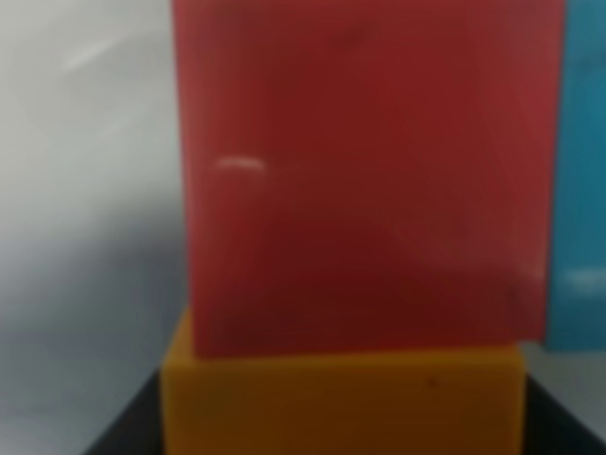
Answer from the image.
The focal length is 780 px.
> Guess how far the orange block at (345, 424) is from the lens.
[A] 6 inches
[B] 4 inches
[C] 2 inches
[D] 1 inch
[B]
> What's the distance from my viewpoint to the point at (31, 99)?
[A] 2 inches
[B] 19 inches
[C] 5 inches
[D] 10 inches
[C]
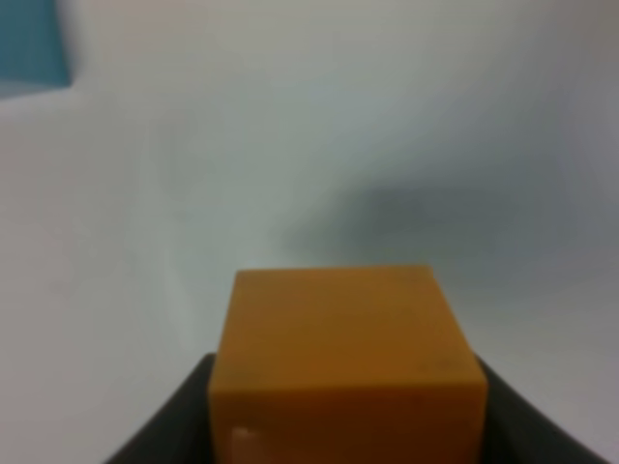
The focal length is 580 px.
> Guess how far the point at (212, 153) is from the lens.
[A] 6 inches
[B] 8 inches
[B]
> What's the distance from my viewpoint to the point at (46, 235)?
[A] 19 inches
[B] 9 inches
[C] 27 inches
[D] 13 inches
[B]
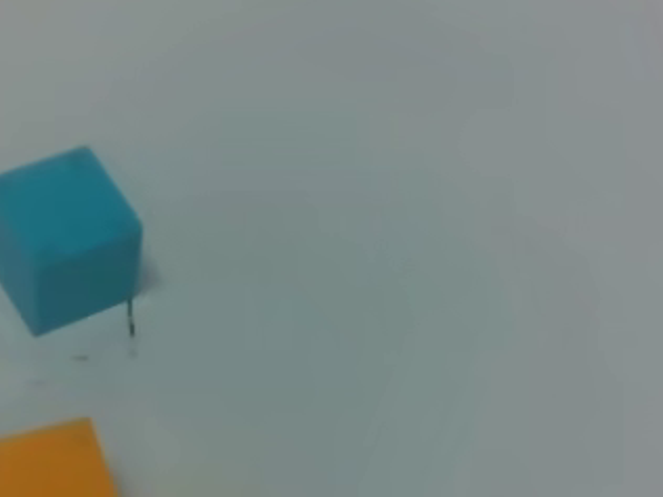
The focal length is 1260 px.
> Guess how far the blue cube at (59, 235) is from the lens.
[A] 10 inches
[B] 16 inches
[B]
> What's the distance from my viewpoint to the point at (661, 78)?
[A] 23 inches
[B] 38 inches
[C] 8 inches
[D] 14 inches
[A]
